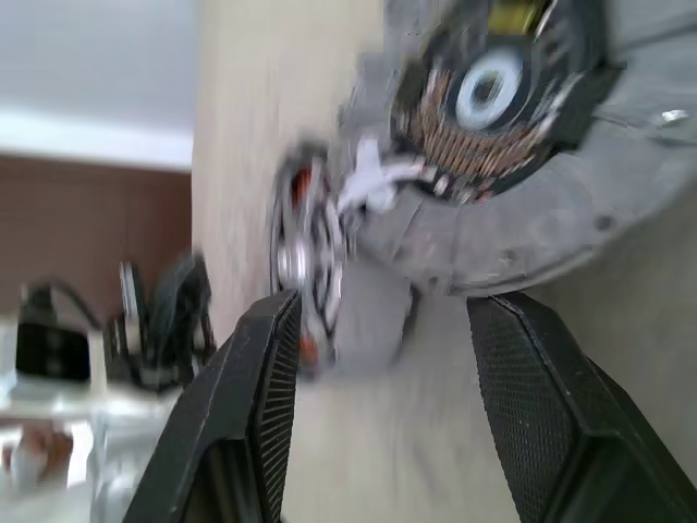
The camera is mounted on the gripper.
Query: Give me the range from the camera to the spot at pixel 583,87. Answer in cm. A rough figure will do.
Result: 7 cm
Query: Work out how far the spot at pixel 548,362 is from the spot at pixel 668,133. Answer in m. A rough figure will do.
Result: 0.04 m
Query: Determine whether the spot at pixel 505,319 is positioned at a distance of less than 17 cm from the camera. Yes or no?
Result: Yes
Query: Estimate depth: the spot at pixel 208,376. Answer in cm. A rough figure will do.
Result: 7 cm
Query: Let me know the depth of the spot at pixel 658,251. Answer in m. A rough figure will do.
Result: 0.08 m
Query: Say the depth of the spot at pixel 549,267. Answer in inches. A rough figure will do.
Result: 3 in
